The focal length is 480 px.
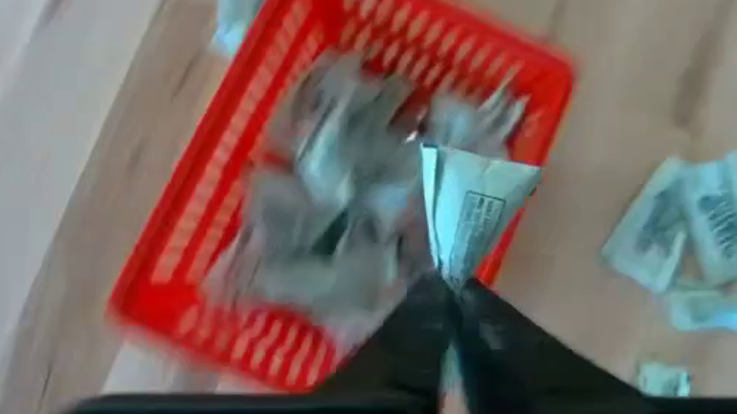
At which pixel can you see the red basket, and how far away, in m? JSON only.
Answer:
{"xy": [201, 227], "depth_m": 0.181}

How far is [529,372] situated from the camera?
6.2cm

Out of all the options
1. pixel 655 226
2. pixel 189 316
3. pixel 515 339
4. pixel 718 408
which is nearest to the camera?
pixel 718 408

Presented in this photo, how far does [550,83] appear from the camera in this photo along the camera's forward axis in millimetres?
178

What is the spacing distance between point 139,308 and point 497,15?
20.3 centimetres

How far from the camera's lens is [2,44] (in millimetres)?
226

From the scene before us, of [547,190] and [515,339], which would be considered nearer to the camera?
[515,339]

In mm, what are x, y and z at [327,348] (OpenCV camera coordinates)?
(-16, 58, 197)

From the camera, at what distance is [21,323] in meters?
0.214

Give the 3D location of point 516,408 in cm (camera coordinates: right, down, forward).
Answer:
(1.9, 2.6, 5.8)

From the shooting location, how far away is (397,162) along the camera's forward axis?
19.7 cm

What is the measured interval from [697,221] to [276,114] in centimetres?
20.6

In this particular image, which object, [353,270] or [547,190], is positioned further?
[547,190]

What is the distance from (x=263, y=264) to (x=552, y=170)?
142 millimetres

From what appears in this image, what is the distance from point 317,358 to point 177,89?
0.137 metres

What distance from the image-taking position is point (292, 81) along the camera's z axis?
197 mm

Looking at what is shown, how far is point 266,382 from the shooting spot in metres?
0.171

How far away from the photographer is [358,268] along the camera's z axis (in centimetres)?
19.2
